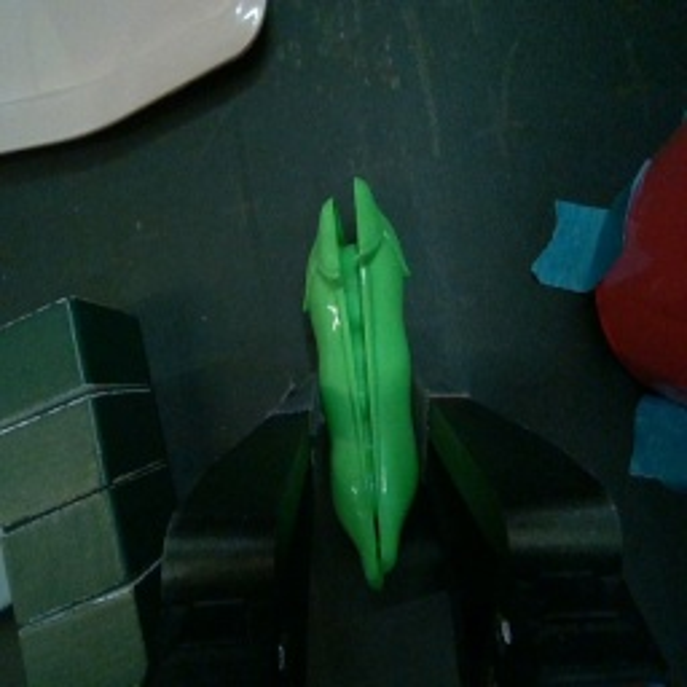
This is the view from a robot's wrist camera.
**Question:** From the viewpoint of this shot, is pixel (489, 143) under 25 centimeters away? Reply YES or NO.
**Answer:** YES

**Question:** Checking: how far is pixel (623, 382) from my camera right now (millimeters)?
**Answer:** 145 millimeters

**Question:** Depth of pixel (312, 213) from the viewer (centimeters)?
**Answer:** 15.4 centimeters

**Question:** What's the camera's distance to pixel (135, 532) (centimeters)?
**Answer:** 12.5 centimeters

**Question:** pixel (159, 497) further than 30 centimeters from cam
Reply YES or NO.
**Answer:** NO

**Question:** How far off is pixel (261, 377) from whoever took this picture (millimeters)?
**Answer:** 152 millimeters

